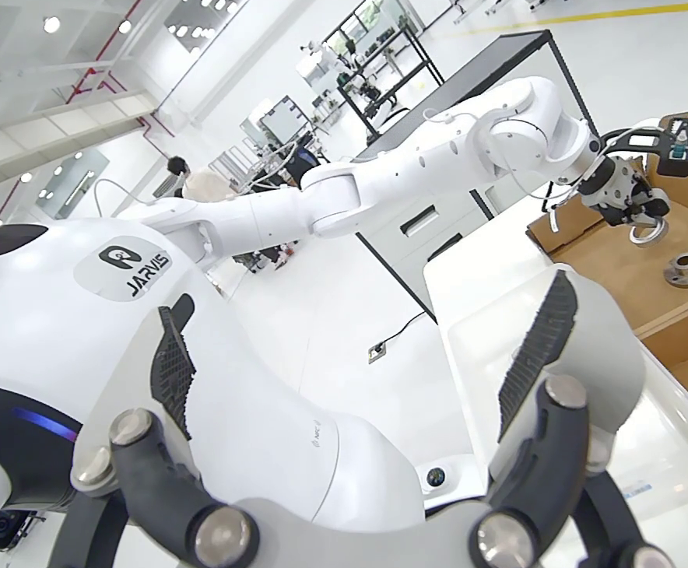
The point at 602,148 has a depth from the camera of 17.8 inches.
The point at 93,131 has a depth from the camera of 209.2 inches.
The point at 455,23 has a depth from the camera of 178.8 inches.
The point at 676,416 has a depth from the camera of 13.1 inches.
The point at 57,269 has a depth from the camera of 13.0 inches.
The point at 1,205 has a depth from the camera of 202.9 inches.
